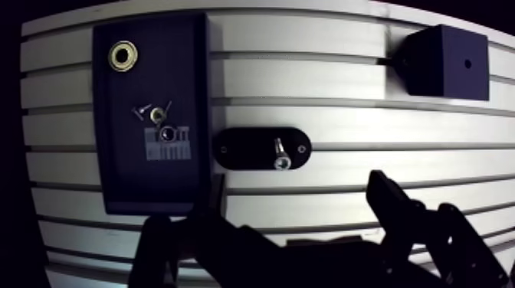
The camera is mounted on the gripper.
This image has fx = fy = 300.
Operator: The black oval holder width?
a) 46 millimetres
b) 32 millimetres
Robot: a
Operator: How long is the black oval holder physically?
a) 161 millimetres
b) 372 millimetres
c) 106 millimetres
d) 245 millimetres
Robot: c
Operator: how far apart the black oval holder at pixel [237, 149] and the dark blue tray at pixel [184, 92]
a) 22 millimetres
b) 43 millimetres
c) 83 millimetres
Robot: c
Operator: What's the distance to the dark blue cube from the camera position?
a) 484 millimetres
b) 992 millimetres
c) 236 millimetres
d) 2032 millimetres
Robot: c
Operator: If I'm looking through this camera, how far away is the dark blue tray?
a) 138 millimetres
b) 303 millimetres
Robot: b
